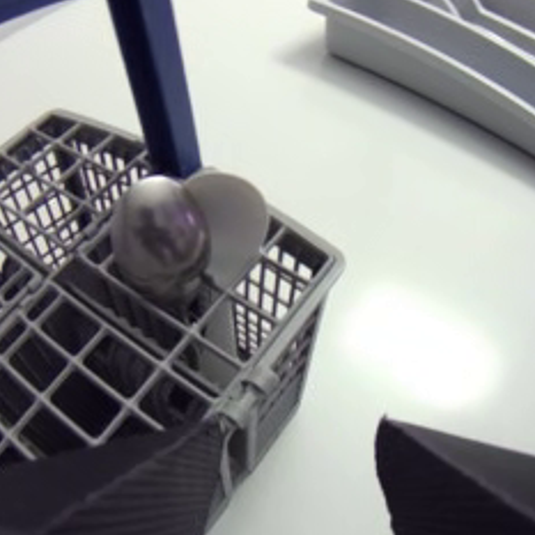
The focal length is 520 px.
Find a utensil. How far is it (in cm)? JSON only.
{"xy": [159, 221], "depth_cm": 13.3}
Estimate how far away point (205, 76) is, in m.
0.42
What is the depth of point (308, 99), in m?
0.41
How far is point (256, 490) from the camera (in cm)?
23.5
